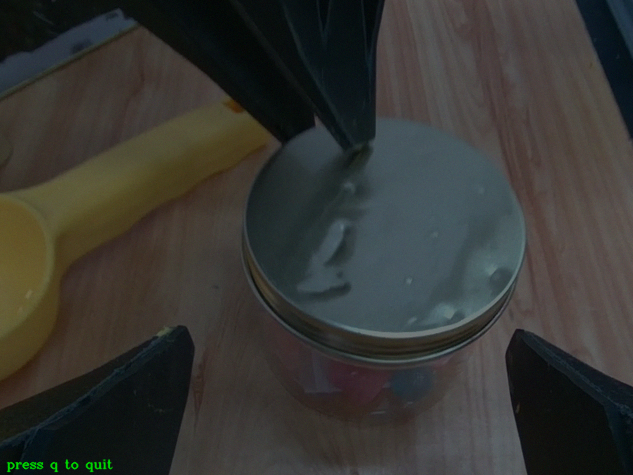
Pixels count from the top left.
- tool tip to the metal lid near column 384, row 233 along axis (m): 0.03
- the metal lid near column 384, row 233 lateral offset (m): 0.01 to the right
